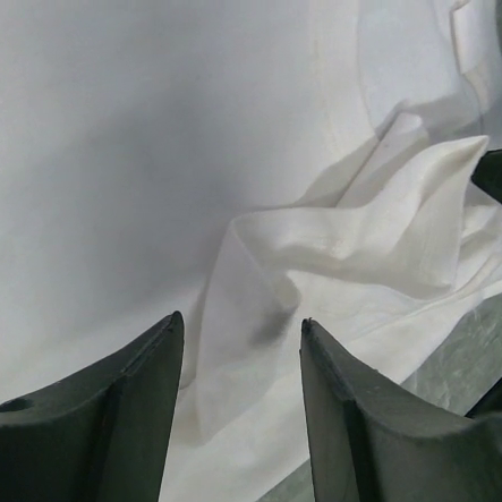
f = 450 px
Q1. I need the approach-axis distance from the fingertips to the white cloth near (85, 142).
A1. 0.047 m

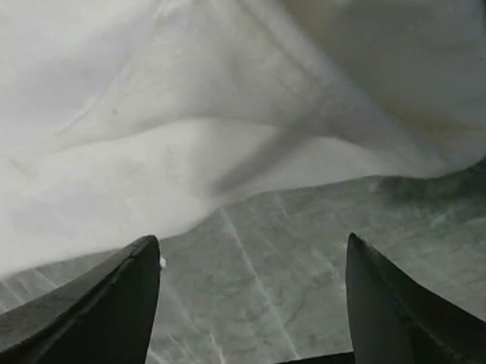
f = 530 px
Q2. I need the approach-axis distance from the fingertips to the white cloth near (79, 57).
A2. 0.054 m

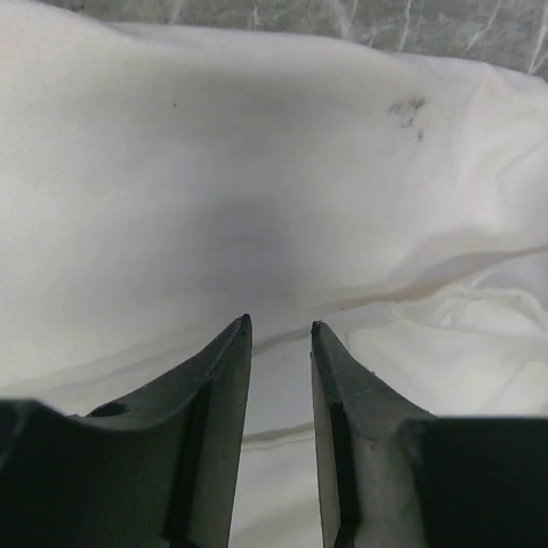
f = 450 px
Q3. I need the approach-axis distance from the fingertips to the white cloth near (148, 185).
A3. 0.037 m

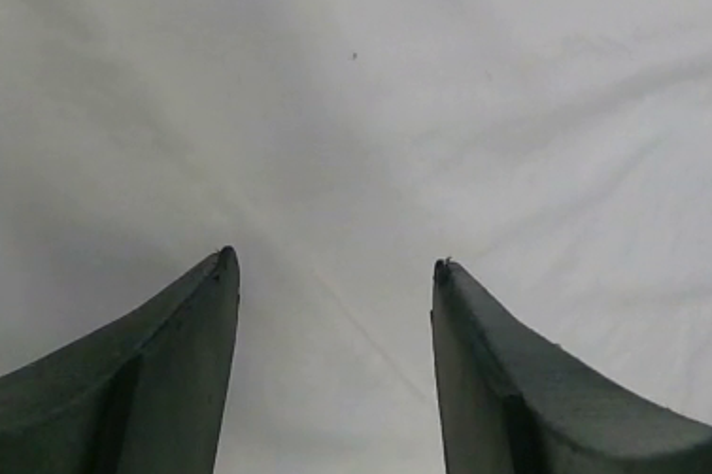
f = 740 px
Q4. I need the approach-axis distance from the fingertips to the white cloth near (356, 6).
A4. 0.107 m

